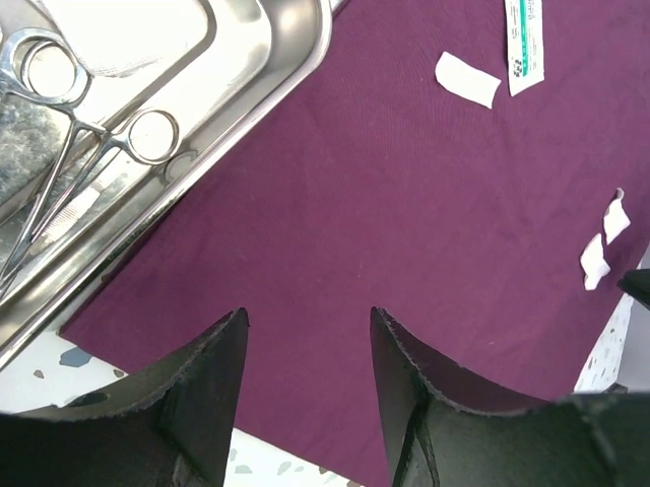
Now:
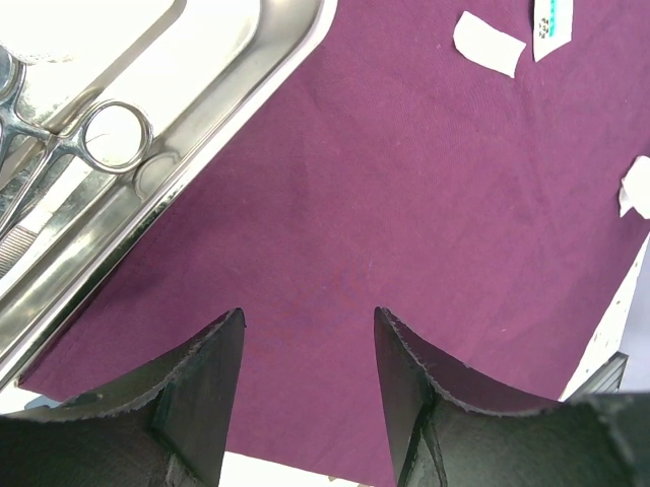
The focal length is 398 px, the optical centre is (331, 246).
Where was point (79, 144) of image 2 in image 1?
[126, 140]
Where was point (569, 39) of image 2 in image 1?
[542, 78]
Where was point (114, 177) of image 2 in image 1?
[149, 168]
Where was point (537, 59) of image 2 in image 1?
[513, 94]
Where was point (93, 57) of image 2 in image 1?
[142, 75]
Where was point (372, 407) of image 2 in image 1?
[362, 402]
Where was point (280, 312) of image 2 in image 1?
[279, 299]
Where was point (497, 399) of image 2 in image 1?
on the gripper
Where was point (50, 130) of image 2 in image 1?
[105, 127]
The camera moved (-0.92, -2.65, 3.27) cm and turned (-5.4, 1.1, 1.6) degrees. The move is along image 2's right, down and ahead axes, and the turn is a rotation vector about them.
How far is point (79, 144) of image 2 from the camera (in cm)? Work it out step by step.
Same point in image 1: (126, 140)
Lens distortion: small
With the camera's turn undone = (126, 140) rotated by (5.4, -1.1, -1.6) degrees = (106, 104)
Parallax in y = 104 - 144 = -40 px
Pixels from centre = 104 - 246 = -142 px
Depth = (focal length * move down - pixels from centre * move ahead) / parallax = (398 * (-2.65) - (-142) * 3.27) / (-40) = (-1054.7 - (-464.34)) / (-40) = -590.36 / (-40) = 14.8 cm
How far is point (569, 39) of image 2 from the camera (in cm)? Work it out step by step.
Same point in image 1: (542, 78)
Lens distortion: small
With the camera's turn undone = (542, 78) rotated by (5.4, -1.1, -1.6) degrees = (536, 28)
Parallax in x = 536 - 569 = -33 px
Pixels from centre = 536 - 331 = 205 px
Depth = (focal length * move right - pixels from centre * move ahead) / parallax = (398 * (-0.92) - 205 * 3.27) / (-33) = (-366.16 - 670.35) / (-33) = -1036.51 / (-33) = 31.4 cm
